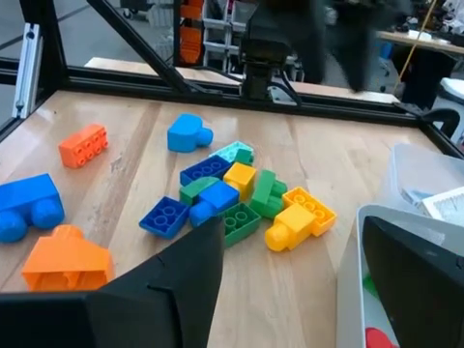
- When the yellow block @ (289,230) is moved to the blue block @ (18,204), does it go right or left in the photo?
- left
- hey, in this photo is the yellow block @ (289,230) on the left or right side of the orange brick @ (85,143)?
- right
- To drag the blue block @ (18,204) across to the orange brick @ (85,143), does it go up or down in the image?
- up
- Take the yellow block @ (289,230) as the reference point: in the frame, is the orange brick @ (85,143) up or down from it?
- up
